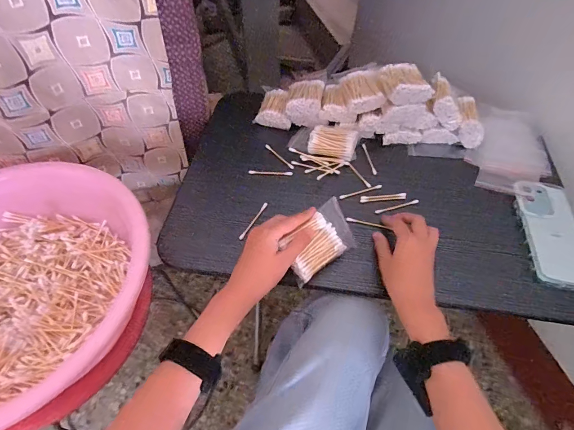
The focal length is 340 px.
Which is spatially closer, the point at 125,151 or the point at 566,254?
the point at 566,254

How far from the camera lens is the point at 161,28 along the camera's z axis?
46.0 centimetres

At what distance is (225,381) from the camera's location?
79.1 centimetres

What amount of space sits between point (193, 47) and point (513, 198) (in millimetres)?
526

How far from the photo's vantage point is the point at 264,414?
14.72 inches

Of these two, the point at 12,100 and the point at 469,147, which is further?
the point at 469,147

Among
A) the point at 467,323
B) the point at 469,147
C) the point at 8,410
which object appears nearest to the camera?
the point at 8,410

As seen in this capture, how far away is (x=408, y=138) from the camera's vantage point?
55.6 centimetres

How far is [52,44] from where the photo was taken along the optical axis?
425 mm

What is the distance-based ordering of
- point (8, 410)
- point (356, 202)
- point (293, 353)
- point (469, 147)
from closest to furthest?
point (8, 410)
point (293, 353)
point (356, 202)
point (469, 147)

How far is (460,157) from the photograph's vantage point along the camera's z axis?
0.547m

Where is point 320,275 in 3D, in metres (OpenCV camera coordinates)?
(0.044, 0.079, 0.437)

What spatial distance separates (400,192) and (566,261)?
0.223 meters

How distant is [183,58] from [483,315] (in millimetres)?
859

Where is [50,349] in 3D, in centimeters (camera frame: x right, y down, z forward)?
(-29.4, 16.7, 42.2)

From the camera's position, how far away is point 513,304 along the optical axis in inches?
16.77

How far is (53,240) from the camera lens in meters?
0.495

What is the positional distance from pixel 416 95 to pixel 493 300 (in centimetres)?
30.1

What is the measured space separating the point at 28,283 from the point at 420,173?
22.97 inches

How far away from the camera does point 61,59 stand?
44.1cm

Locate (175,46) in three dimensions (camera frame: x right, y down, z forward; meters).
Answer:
(-0.162, -0.247, 0.493)

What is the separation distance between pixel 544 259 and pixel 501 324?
426 millimetres
